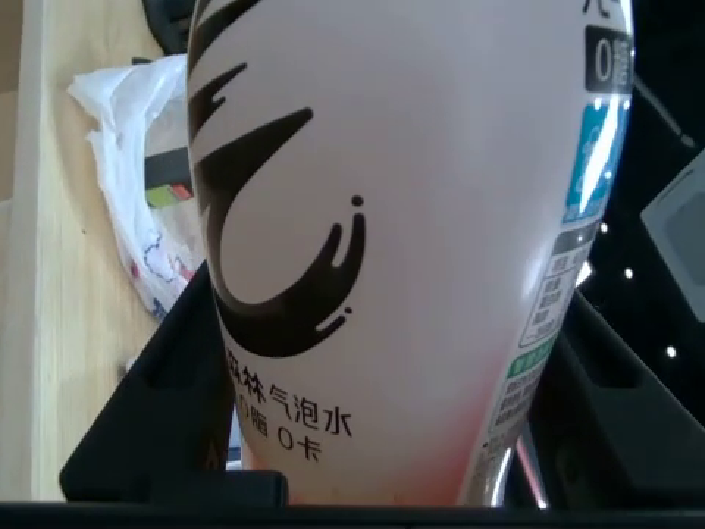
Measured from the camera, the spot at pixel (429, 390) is 69mm away.
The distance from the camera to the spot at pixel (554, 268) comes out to 64mm.
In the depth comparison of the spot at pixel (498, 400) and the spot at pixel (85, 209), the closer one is the spot at pixel (498, 400).
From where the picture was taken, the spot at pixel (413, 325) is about 64mm away.
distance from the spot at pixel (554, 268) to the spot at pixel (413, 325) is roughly 20mm
